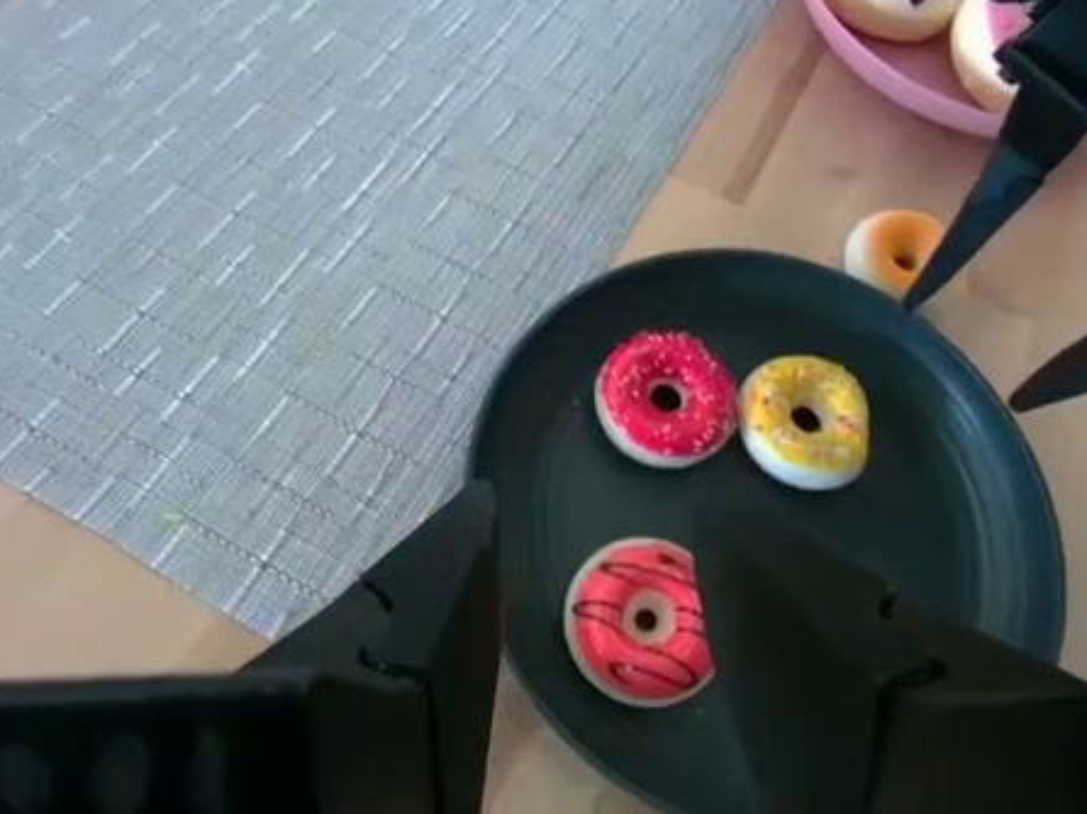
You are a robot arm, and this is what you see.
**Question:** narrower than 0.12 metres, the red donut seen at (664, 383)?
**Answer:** yes

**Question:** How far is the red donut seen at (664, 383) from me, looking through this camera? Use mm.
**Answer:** It's about 302 millimetres away.

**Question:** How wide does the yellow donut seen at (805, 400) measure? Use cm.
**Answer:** Best guess: 4.8 centimetres.

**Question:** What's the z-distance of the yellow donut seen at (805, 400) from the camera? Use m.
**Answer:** About 0.297 metres from the camera.

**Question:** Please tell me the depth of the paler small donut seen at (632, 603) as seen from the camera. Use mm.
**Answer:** It's about 258 millimetres away.

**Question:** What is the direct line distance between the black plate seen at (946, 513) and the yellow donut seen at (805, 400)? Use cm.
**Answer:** I get 6.7 centimetres.

